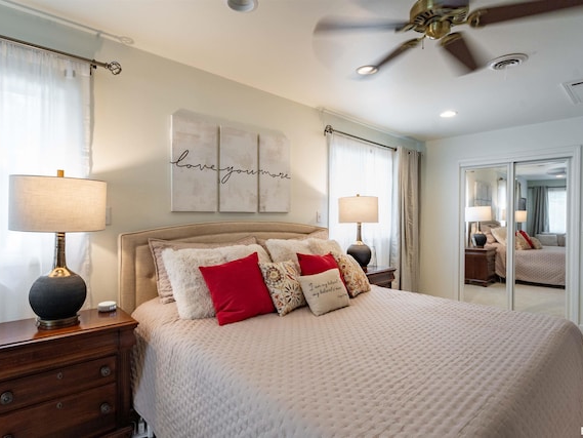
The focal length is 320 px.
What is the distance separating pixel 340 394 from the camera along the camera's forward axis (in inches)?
41.9

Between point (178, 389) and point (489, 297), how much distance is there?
170 inches

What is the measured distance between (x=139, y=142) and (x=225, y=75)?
93 cm

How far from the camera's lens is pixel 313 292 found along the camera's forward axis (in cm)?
201

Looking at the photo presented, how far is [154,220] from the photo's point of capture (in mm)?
2319

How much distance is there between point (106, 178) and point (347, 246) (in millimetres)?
2599

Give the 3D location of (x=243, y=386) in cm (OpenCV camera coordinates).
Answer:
(-17, 59, 114)

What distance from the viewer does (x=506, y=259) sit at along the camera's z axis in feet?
14.0

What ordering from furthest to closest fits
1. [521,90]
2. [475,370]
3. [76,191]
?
[521,90], [76,191], [475,370]

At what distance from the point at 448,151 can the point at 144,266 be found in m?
4.35

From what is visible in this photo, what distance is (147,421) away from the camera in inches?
66.0

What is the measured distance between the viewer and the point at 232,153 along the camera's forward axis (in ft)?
8.87

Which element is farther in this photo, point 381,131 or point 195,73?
point 381,131

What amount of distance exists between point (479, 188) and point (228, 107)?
358 centimetres

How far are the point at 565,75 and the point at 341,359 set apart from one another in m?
2.98

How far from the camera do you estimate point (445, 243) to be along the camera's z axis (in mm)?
4704

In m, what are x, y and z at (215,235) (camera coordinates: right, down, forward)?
(-0.59, 0.13, 2.49)

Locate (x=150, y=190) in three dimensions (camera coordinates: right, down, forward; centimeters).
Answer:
(-102, -21, 230)

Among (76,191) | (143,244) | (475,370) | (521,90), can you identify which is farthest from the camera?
(521,90)

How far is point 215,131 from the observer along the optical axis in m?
2.60

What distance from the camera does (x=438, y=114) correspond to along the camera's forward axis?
3633 mm

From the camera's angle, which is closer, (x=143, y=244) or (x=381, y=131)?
(x=143, y=244)

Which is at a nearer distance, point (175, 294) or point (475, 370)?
point (475, 370)
